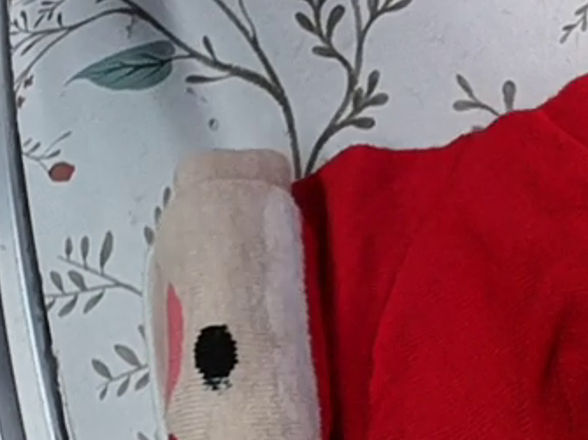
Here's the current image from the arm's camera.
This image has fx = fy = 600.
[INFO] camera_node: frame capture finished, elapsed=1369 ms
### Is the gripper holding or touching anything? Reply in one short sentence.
No gripper fingers can be clearly seen, so nothing is visibly being held.

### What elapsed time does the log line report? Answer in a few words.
1369 ms

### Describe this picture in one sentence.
A red cloth item and a folded beige fabric piece with a black spot and a pink patch lie on a pale surface printed with branches and leaves.

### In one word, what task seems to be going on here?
Folding

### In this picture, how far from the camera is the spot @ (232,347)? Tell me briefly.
Close to 8.1 cm.

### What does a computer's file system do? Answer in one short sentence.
It organises how files are stored and found on a drive.

